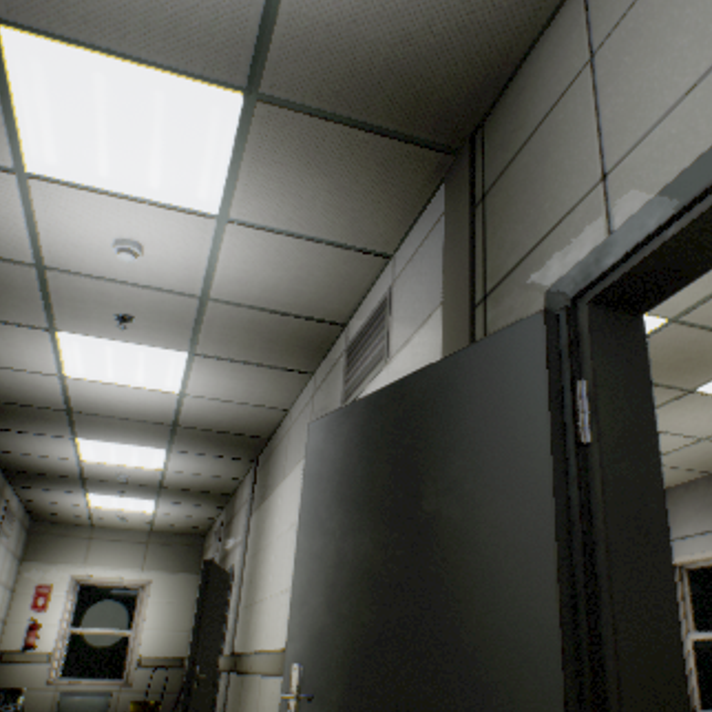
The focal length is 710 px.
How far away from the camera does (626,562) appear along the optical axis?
68.6 inches

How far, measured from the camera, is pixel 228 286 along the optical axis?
466 cm

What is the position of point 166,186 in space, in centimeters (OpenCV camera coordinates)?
(-96, -88, 373)

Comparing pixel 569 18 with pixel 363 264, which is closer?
pixel 569 18

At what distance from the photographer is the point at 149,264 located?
14.7ft

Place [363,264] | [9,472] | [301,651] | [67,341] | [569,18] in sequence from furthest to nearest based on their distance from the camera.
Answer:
[9,472] > [67,341] > [363,264] > [301,651] > [569,18]

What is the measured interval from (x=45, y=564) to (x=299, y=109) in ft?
39.8

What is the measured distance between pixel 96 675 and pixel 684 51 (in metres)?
13.7

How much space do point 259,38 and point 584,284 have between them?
65.9 inches

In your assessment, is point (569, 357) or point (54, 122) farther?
point (54, 122)

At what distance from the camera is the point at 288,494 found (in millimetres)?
6183

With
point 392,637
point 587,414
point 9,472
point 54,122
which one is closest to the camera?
point 587,414

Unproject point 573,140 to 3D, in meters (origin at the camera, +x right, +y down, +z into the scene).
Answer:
(0.72, -0.71, 2.27)

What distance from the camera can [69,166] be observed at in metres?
3.64

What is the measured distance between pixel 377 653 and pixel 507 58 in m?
2.25

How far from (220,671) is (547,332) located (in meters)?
7.28

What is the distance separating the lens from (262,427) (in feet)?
24.3

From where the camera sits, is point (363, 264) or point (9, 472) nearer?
point (363, 264)

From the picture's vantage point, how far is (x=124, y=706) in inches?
496

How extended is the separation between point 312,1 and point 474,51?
25.5 inches

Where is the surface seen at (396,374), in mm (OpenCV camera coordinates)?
(227, 96, 3729)

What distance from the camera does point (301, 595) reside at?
282cm

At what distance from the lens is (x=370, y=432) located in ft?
8.89
